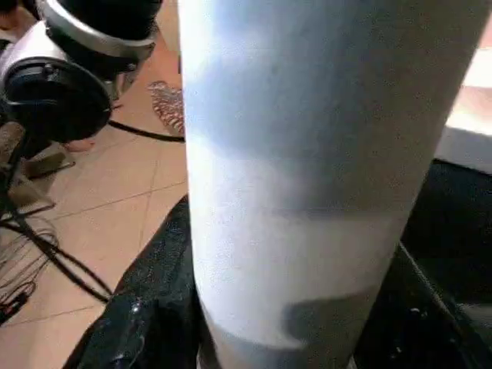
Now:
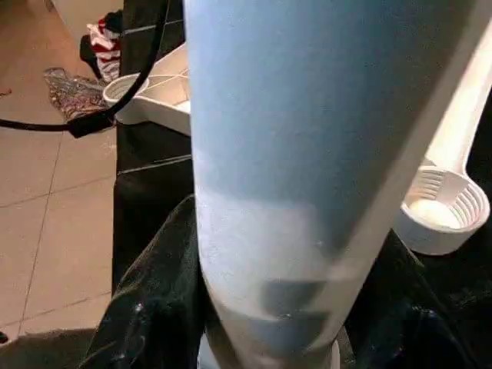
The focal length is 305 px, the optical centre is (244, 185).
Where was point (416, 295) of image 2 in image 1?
on the gripper
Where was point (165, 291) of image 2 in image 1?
on the gripper
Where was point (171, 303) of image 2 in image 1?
on the gripper
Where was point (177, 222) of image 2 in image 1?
on the gripper
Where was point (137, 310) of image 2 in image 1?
on the gripper
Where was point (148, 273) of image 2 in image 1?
on the gripper
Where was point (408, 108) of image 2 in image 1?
on the gripper
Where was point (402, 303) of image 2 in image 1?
on the gripper
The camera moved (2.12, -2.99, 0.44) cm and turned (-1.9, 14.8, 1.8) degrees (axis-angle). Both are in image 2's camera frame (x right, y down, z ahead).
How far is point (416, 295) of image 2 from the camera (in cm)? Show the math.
In image 1: it moves with the camera, so can't triangulate
Depth ≈ 6.3 cm
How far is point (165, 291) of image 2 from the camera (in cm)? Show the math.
In image 1: it moves with the camera, so can't triangulate
Depth ≈ 6.1 cm
